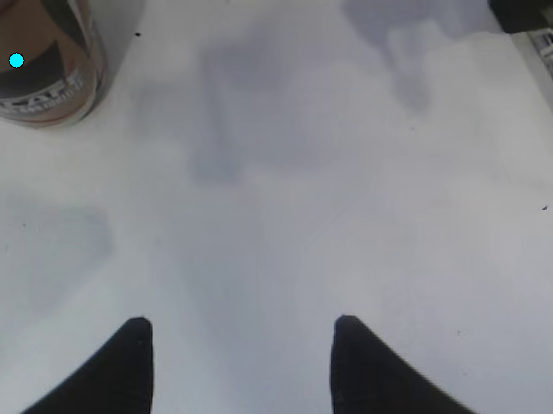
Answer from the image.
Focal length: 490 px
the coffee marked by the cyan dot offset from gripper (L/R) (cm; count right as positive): -7
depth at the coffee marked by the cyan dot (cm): 14
